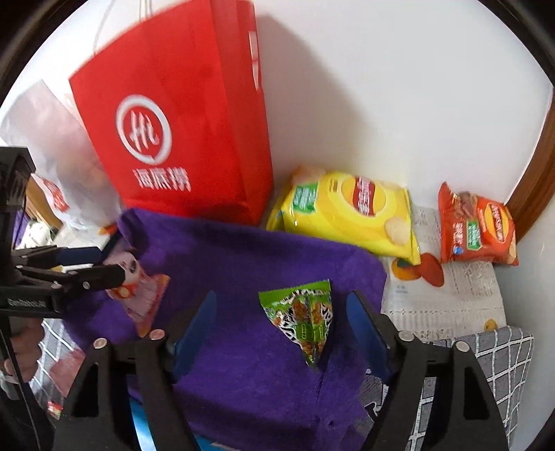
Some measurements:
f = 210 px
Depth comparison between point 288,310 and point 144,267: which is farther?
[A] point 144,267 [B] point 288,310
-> A
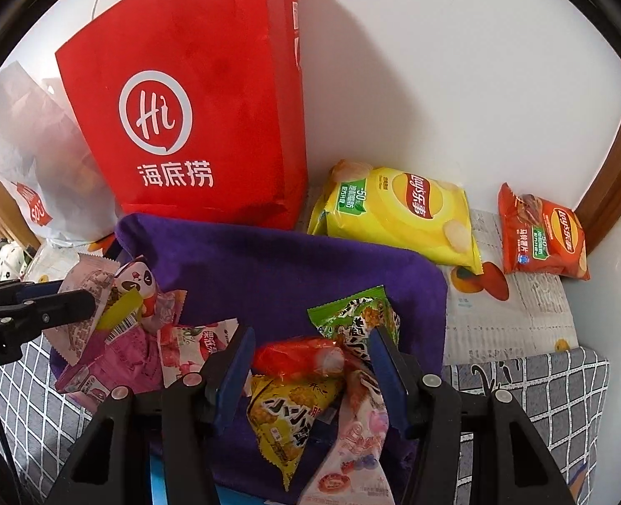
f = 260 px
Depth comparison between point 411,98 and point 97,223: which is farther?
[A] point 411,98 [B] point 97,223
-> B
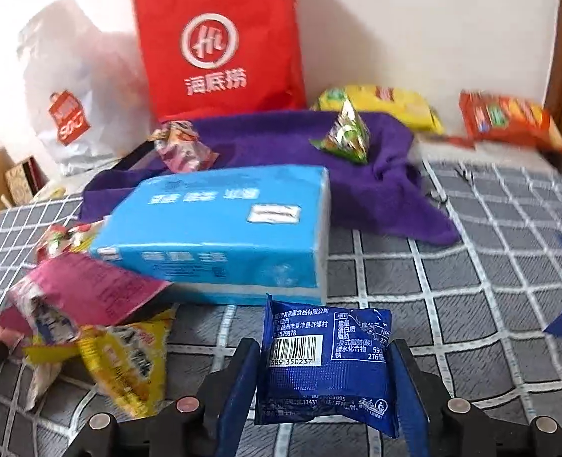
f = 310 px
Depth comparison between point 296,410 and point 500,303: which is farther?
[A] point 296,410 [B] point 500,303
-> B
